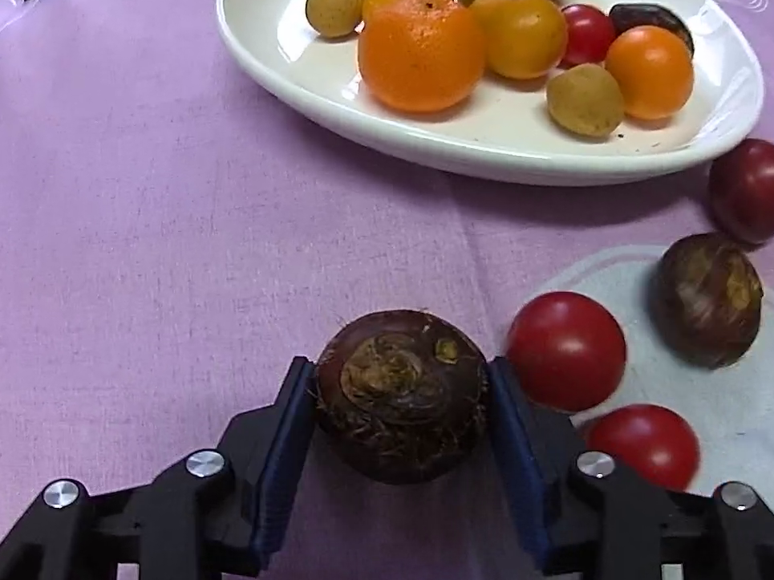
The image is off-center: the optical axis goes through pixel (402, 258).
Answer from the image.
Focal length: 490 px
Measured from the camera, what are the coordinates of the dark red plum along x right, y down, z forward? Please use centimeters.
12.4, -2.0, 13.8
